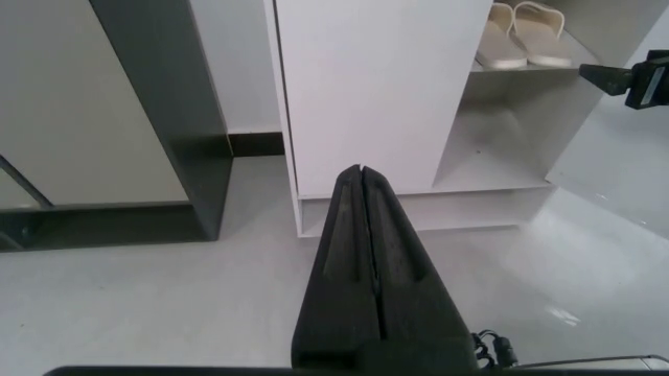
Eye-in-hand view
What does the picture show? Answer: A black gripper points toward a white cabinet with open shelves on a pale, shiny floor, with a grey cabinet with a dark frame to the left.
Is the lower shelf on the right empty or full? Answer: The lower shelf looks empty.
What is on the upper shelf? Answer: a pair of light-coloured slippers
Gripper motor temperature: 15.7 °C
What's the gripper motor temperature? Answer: 15.7 °C
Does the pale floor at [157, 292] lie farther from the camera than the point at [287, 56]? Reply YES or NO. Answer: YES
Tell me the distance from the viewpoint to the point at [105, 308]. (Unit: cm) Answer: ~62.9 centimetres
